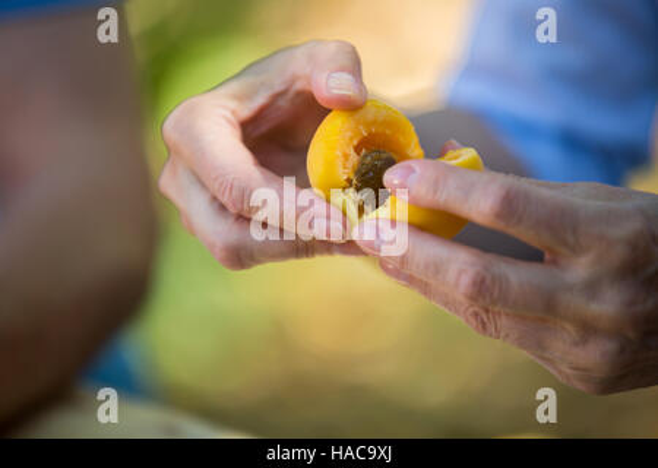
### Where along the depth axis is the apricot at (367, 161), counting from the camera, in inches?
12.4 inches.

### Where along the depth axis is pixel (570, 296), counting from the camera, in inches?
11.6 inches.

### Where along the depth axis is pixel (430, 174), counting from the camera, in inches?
11.1 inches.

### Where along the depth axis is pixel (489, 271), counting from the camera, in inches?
11.4 inches.

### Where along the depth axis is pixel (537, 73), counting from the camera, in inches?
18.2 inches.

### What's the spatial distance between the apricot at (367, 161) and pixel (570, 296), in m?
0.079 meters.

